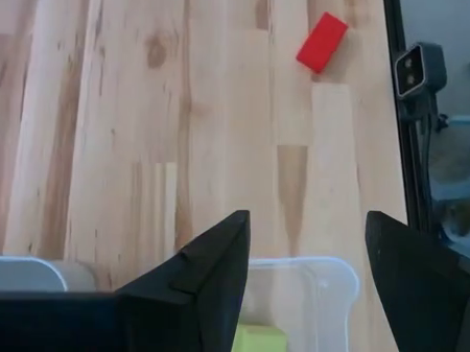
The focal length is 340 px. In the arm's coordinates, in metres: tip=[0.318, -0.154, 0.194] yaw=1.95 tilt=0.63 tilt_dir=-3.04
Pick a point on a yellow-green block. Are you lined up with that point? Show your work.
Yellow-green block: at (258, 338)
Where the gripper would land, going straight down: (249, 246)
Offset right in the picture ≈ 0.008 m
Offset up in the picture ≈ -0.075 m
Picture right, in the arm's axes = (cos(yaw), sin(yaw)) = (cos(1.95), sin(1.95)) = (-0.370, 0.929)
Picture up, in the arm's axes = (-sin(yaw), cos(yaw)) = (-0.929, -0.370)
Move = offset right · picture right + offset up · picture up = 0.008 · (-0.370, 0.929) + (-0.075) · (-0.929, -0.370) = (0.067, 0.035) m
Goal = tip + move = (0.318, -0.154) + (0.067, 0.035) = (0.385, -0.119) m
Length of the move = √(0.067² + 0.035²) = 0.076 m
Lined up (within 0.02 m)? 0.076 ≥ 0.02, so no
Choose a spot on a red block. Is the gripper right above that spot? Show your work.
Red block: at (321, 44)
Where the gripper would land, going straight down: (249, 246)
Offset right in the picture ≈ 0.068 m
Offset up in the picture ≈ 0.208 m
Picture right, in the arm's axes = (cos(yaw), sin(yaw)) = (cos(1.95), sin(1.95)) = (-0.370, 0.929)
Picture up, in the arm's axes = (-sin(yaw), cos(yaw)) = (-0.929, -0.370)
Move = offset right · picture right + offset up · picture up = 0.068 · (-0.370, 0.929) + 0.208 · (-0.929, -0.370) = (-0.218, -0.014) m
Goal = tip + move = (0.318, -0.154) + (-0.218, -0.014) = (0.100, -0.168) m
Length of the move = √((-0.218)² + (-0.014)²) = 0.218 m
Lined up (within 0.02 m)? 0.218 ≥ 0.02, so no
